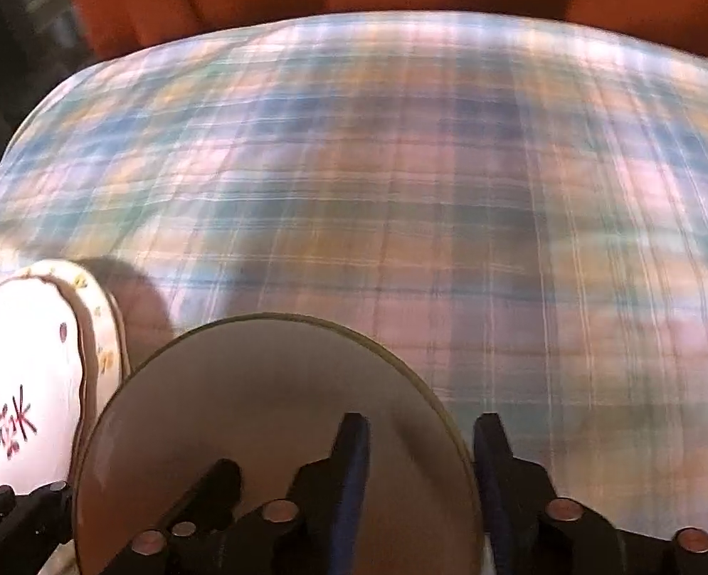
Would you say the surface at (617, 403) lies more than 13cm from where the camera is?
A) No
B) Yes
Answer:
B) Yes
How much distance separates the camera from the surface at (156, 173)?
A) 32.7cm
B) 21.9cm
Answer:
A) 32.7cm
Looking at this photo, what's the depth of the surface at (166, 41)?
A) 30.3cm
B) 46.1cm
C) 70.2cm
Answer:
B) 46.1cm
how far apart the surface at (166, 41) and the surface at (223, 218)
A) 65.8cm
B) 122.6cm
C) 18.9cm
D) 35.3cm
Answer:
D) 35.3cm
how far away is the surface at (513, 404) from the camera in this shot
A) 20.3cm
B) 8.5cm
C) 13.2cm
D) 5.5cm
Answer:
A) 20.3cm
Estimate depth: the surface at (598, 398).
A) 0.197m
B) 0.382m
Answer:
A) 0.197m
